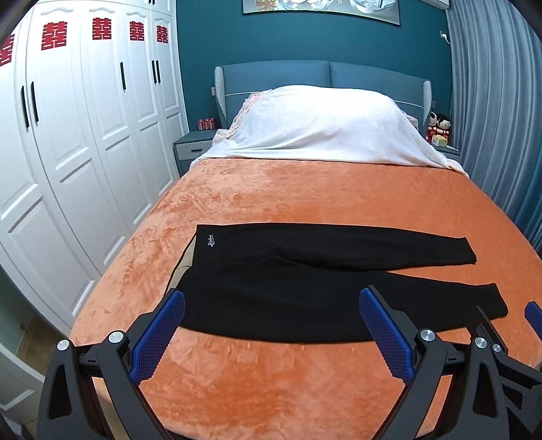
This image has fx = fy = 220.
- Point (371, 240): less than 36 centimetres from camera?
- No.
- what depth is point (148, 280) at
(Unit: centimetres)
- Approx. 50.4 centimetres.
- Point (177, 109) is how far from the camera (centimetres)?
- Approx. 185.5 centimetres.
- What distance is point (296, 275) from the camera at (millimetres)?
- Approx. 495 millimetres.
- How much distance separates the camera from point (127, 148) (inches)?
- Approx. 49.0 inches.
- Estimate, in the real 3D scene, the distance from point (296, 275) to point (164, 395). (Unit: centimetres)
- Approx. 39.0 centimetres.
